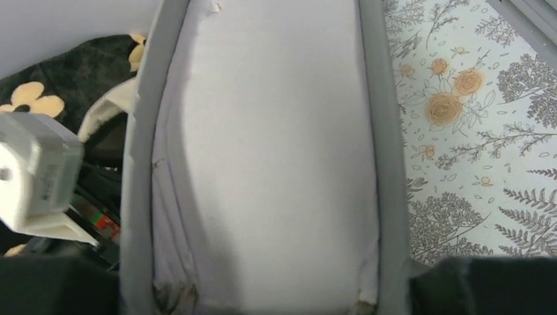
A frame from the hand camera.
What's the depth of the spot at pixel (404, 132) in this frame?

about 45.7 cm

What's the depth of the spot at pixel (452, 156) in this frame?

about 42.3 cm

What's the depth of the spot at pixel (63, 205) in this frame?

about 19.7 cm

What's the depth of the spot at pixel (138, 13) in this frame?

about 64.0 cm

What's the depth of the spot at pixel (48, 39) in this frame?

about 61.5 cm

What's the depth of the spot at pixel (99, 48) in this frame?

about 63.1 cm

